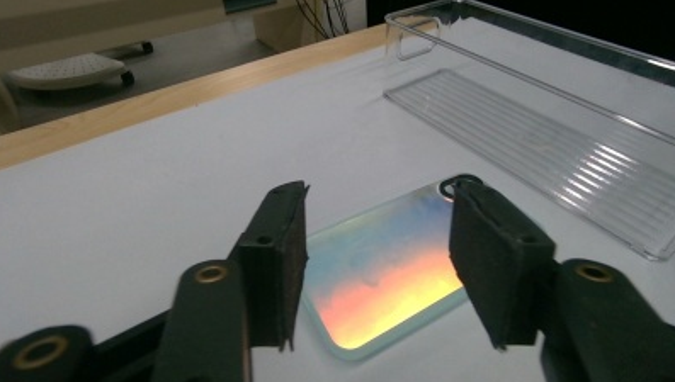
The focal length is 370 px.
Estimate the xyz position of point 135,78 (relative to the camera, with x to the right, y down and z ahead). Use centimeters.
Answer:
(-93.3, -51.8, 169.0)

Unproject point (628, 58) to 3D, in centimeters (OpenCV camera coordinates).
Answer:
(20.5, -9.4, 25.5)

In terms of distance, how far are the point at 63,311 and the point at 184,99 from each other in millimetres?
256

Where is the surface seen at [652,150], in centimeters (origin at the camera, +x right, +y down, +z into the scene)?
(25.1, -3.2, 28.8)

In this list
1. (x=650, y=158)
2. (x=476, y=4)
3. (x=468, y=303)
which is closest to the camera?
(x=468, y=303)

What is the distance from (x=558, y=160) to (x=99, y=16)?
1325mm

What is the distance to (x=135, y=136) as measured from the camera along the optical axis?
1.013 ft

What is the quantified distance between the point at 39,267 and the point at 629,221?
36.2 centimetres

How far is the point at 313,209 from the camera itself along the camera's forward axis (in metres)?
0.245

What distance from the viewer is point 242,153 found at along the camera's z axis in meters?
0.291

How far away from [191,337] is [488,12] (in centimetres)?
36.0

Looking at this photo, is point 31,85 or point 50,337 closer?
point 50,337

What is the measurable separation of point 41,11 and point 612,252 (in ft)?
4.576

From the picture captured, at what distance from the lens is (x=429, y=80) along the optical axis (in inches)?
14.61

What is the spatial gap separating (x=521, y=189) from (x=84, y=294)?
28.0cm

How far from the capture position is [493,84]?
371mm

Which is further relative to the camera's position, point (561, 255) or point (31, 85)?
point (31, 85)

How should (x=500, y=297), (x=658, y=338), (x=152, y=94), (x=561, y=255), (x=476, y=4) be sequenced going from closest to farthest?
(x=658, y=338) < (x=500, y=297) < (x=561, y=255) < (x=476, y=4) < (x=152, y=94)

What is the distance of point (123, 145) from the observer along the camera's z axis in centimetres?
29.9

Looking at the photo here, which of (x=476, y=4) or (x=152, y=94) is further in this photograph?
(x=152, y=94)

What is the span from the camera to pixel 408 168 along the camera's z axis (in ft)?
0.905

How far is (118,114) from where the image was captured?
37.0 cm

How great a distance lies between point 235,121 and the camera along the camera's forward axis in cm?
32.5
